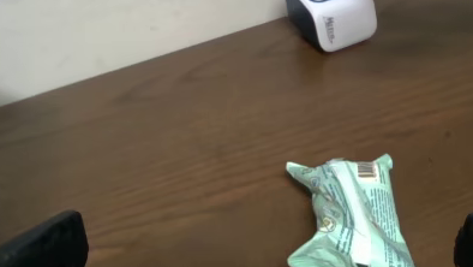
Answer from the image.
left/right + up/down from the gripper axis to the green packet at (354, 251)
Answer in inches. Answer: right 2.1 in, then down 4.4 in
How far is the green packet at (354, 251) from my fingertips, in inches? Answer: 6.1 in
